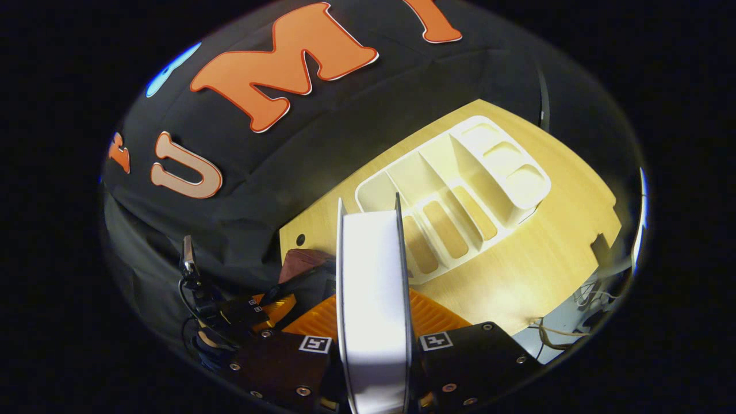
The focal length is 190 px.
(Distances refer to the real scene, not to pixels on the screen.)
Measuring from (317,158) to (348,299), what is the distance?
0.504 metres

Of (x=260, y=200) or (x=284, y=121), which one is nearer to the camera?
(x=284, y=121)

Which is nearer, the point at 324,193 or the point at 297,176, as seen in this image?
the point at 297,176

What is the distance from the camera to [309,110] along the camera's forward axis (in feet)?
1.186

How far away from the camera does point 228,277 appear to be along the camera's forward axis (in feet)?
1.671

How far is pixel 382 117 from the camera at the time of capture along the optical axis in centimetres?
46.3

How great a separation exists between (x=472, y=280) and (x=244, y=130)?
0.659 metres

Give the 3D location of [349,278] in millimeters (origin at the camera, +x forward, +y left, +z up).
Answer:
(103, 11, -44)

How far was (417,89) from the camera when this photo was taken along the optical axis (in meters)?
0.398

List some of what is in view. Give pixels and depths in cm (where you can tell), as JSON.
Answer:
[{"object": "schoolbag", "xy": [299, 261], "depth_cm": 48.3}, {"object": "bookshelf", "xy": [455, 195]}, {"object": "white-covered book", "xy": [371, 259], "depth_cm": 11.0}]

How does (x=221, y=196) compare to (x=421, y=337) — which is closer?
(x=421, y=337)

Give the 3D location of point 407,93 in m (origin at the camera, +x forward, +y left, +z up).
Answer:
(0.404, -0.107, 0.375)

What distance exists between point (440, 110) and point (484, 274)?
0.576m

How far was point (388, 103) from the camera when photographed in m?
0.422

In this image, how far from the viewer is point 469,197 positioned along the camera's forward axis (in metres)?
0.421

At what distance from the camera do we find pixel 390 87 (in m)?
0.372

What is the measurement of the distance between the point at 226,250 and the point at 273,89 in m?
0.750

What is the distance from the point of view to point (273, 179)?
51.8 cm
